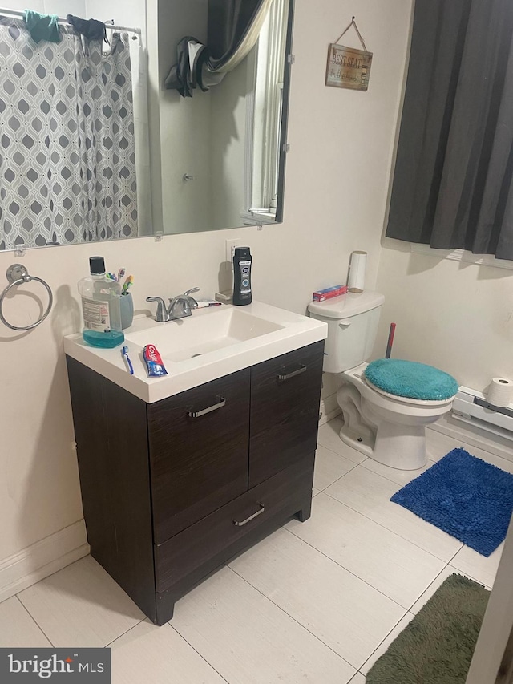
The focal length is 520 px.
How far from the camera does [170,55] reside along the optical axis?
62.4 inches

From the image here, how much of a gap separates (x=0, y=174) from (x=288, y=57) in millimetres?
1100

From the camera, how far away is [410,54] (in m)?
2.27

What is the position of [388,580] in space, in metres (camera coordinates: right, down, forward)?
(0.44, 0.79, 1.74)

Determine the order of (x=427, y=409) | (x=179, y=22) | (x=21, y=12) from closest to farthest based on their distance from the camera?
(x=21, y=12), (x=179, y=22), (x=427, y=409)

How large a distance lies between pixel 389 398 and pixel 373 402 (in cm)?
9

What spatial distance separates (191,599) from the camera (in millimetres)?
1633

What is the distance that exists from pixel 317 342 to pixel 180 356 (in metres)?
0.43

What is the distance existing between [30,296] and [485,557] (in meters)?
1.73

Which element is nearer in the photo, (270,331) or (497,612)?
(497,612)

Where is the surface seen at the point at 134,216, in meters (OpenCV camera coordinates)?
(-0.38, -0.39, 1.61)

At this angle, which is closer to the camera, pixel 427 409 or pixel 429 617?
pixel 429 617

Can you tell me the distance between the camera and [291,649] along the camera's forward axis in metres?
1.48

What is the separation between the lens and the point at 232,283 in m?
1.87

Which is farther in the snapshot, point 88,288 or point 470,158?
point 470,158

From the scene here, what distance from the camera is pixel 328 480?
2.22m

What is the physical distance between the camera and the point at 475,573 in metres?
1.77

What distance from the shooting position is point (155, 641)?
4.89ft

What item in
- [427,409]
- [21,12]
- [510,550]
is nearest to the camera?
[510,550]

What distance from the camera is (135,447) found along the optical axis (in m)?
1.35

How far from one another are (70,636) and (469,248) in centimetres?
208

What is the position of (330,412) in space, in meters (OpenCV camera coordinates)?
(0.38, 0.37, 2.70)

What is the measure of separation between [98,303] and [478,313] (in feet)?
5.62
